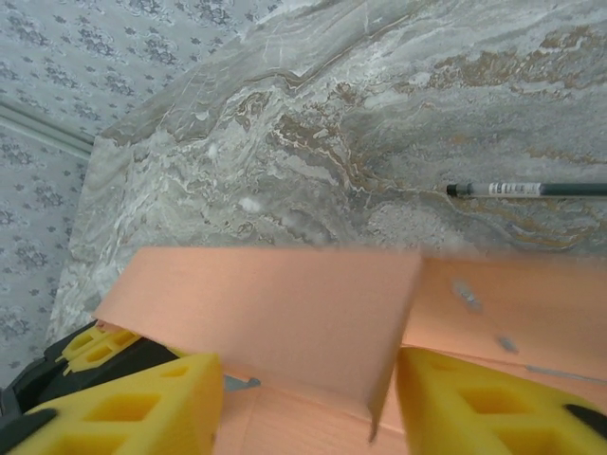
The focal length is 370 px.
If I wanted my jaws lined up with the pen, how far would I slide sideways? I need it in centimetres.
Answer:
11.6 cm right, more or less.
Calculate the gripper-frame translation, excluding approach, that aligns the gripper with the paper box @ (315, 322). I need it in centimetres.
Answer:
0.2 cm right and 1.2 cm up, roughly.
How far forward of the tool tip is the pen, along the tool axis? I need it in centimetres.
Answer:
Around 13.9 cm forward.
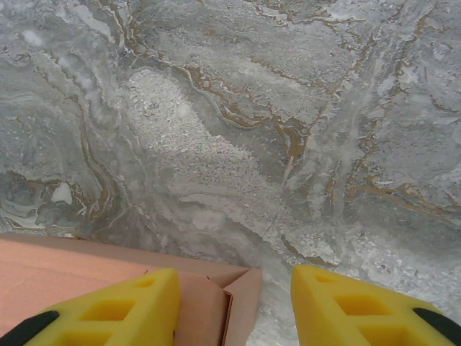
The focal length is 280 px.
If I wanted my jaws lined up with the box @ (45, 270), how far would I slide sideways? I need it in centimetres.
Answer:
7.4 cm left, more or less.
How far forward of the tool tip is the box, along the tool axis? I need it in centimetres.
Answer:
Around 1.4 cm forward.
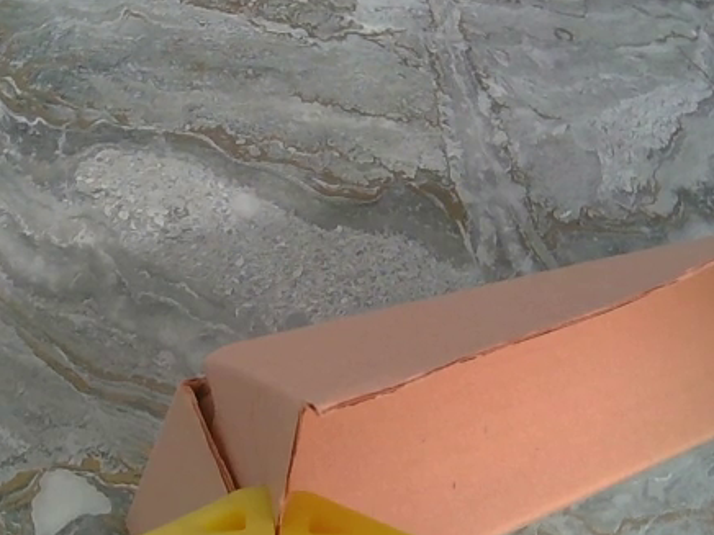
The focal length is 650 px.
If I wanted my jaws lined up with the paper box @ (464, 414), how far would I slide sideways? I need it in centimetres.
Answer:
3.7 cm right, more or less.
How far forward of the tool tip is the paper box, along the tool axis? I need it in centimetres.
Answer:
Around 3.4 cm forward.
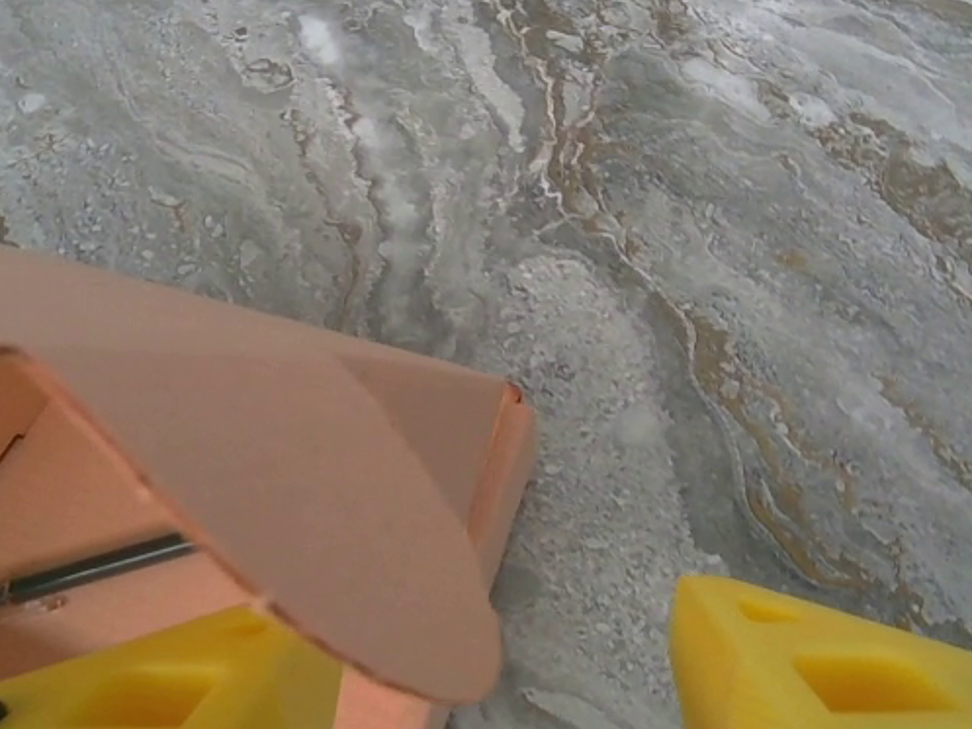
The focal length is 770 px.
If I wanted my jaws lined up with the box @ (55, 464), how far would I slide sideways? I need it in centimetres.
Answer:
12.5 cm left, more or less.
How far forward of the tool tip is the box, along the tool axis? I need it in centimetres.
Answer:
Around 10.9 cm forward.
